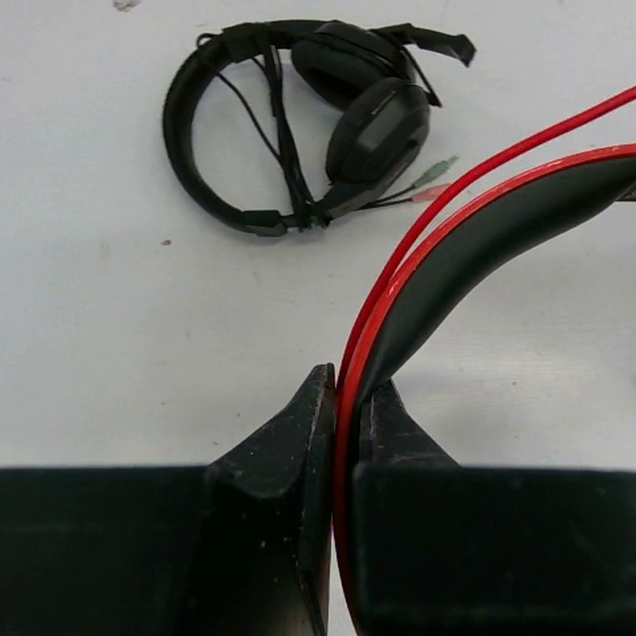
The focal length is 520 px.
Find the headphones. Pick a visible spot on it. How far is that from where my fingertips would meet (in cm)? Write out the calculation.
Where the fingertips would meet: at (355, 381), depth ≈ 14.9 cm
Headphones: at (359, 69), depth ≈ 35.8 cm
Ahead = object depth - fingertip depth = 35.8 - 14.9 = 20.9 cm
Right of the fingertips ≈ -0.5 cm
Down from the fingertips ≈ -19.2 cm
Straight-line distance = √(ahead² + right² + down²) = √(20.9² + (-0.5)² + (-19.2)²) = 28.4 cm
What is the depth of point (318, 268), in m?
0.396
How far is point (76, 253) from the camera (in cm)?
39.1
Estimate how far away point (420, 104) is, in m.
0.361
